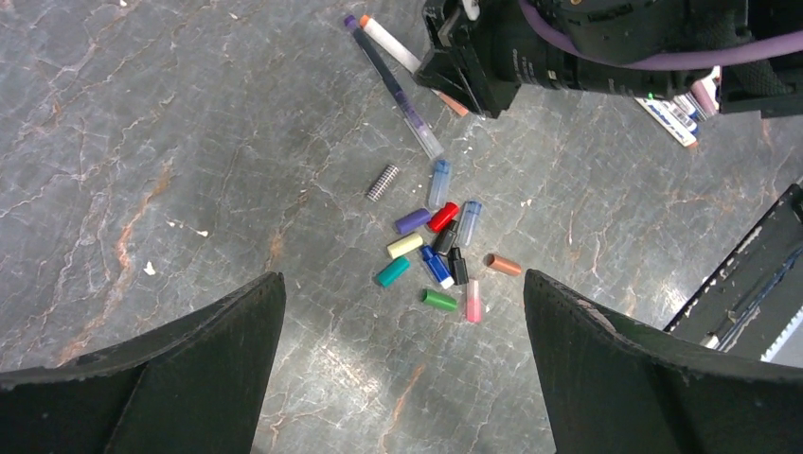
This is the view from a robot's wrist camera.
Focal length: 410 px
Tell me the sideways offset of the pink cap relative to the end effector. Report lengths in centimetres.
right by 6.2
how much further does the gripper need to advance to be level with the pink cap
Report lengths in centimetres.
10.7
